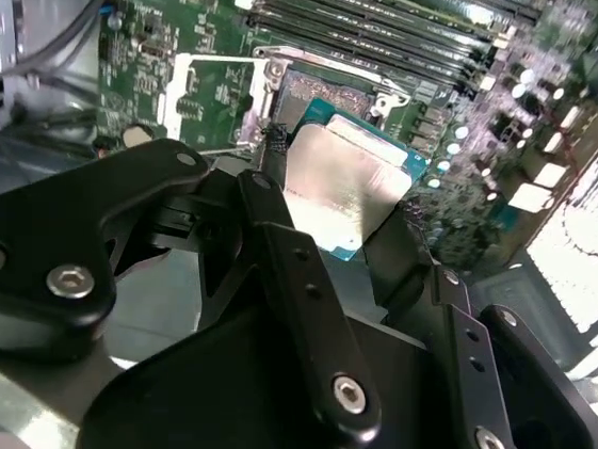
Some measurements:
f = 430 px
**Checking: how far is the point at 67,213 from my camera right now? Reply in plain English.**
Estimated at 7.2 centimetres.

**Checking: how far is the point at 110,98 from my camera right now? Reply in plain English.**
Estimated at 27.6 centimetres.

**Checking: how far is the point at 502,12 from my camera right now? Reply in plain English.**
Estimated at 23.5 centimetres.

